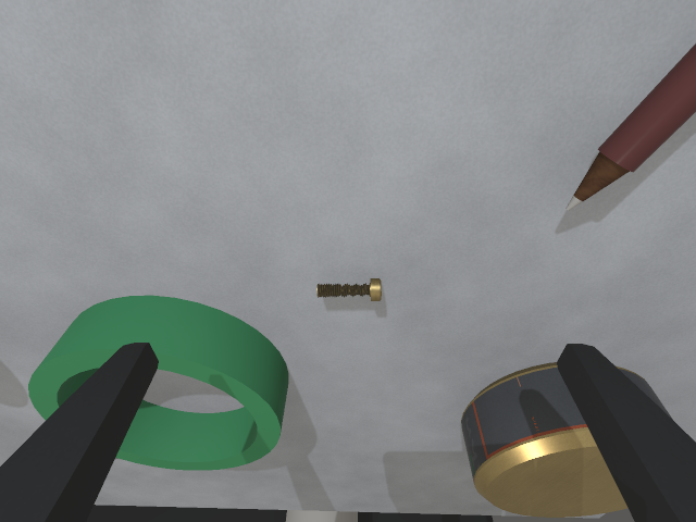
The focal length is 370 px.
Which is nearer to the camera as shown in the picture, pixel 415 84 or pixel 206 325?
pixel 415 84

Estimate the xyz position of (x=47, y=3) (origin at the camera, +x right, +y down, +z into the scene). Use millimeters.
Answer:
(-65, -56, 80)

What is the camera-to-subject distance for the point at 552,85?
0.09 m

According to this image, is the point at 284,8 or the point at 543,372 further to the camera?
the point at 543,372

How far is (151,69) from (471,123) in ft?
0.26

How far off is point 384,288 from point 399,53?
7.4 centimetres

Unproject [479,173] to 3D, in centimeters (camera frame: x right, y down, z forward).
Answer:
(3.7, -2.4, 10.3)

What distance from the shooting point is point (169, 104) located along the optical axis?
0.09m

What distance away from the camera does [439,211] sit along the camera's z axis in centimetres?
11.2

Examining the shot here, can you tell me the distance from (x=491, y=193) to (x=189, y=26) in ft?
0.28

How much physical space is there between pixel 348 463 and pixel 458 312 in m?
0.14

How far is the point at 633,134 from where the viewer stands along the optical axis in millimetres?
88

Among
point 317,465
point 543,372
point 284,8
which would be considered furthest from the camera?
point 317,465

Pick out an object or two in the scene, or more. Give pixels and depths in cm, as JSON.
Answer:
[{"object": "bolt", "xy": [351, 289], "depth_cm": 12.6}, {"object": "can", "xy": [538, 447], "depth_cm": 13.7}]

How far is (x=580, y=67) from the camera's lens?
8.6 cm

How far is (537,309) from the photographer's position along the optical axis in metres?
0.14

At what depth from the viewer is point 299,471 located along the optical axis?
0.24m

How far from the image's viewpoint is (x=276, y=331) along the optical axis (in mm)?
148
